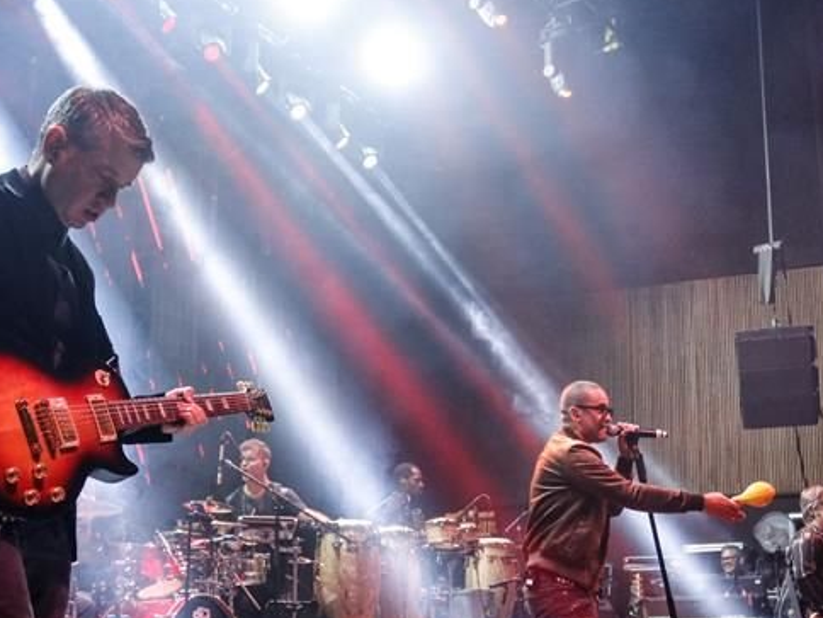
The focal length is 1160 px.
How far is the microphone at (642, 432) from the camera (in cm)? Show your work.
Opposite edges: (609, 427), (666, 438)
Real size across the line of sight ~ 23.3 cm
Size in pixels = sqrt((666 - 609)**2 + (438 - 427)**2) = 58 px
Distance = focal length * real size / size in pixels = 1160 * 23.3 / 58 = 466.0 cm
